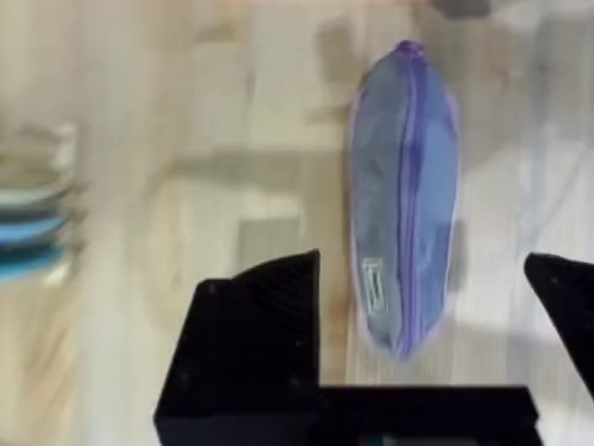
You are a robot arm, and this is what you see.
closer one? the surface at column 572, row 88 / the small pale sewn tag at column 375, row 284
The small pale sewn tag at column 375, row 284

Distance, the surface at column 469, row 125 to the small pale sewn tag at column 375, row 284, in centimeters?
16.5 centimeters

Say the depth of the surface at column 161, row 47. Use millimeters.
372 millimeters

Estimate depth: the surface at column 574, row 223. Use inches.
14.6 inches

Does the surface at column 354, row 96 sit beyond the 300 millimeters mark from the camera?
Yes

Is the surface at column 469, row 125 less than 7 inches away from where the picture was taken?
No

